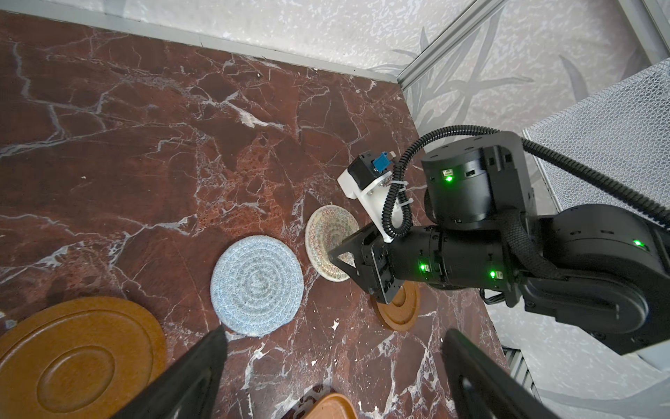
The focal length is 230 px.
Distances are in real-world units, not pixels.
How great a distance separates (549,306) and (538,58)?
1.720ft

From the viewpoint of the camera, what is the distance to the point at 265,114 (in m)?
0.349

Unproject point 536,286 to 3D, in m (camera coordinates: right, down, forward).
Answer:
(0.140, 0.050, 0.162)

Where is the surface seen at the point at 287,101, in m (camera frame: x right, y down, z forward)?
(-0.075, -0.161, 0.379)

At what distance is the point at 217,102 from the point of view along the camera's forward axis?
12.24 inches

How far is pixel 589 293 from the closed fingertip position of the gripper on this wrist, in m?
0.161

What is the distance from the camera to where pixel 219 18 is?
338 mm

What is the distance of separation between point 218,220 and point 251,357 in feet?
0.478

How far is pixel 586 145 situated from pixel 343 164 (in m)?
0.443

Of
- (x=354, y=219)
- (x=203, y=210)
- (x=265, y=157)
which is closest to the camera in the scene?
(x=203, y=210)

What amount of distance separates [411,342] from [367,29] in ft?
1.802

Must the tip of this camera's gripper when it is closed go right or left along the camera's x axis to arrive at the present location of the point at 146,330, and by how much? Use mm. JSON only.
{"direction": "left", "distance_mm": 162}

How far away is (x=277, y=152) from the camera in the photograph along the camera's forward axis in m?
0.343

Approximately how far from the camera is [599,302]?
0.140 m

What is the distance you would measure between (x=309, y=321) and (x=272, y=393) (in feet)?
0.260

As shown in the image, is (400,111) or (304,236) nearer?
(304,236)

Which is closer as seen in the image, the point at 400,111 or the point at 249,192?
the point at 249,192

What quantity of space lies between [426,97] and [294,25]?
400 millimetres

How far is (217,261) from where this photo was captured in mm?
255

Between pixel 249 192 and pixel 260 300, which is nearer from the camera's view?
pixel 260 300

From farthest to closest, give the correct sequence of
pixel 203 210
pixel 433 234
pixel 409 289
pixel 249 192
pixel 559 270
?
pixel 409 289, pixel 249 192, pixel 203 210, pixel 433 234, pixel 559 270

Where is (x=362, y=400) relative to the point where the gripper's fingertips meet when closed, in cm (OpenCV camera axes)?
(3.9, 18.8, 21.9)

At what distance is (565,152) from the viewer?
448 mm

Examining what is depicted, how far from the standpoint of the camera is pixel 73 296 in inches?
7.59

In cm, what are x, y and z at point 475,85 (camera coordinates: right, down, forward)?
(33.3, -27.1, 55.0)

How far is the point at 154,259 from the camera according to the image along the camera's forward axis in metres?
0.229

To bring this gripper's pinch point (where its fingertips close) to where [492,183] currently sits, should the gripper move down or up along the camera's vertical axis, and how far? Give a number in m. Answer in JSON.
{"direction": "up", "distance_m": 0.068}
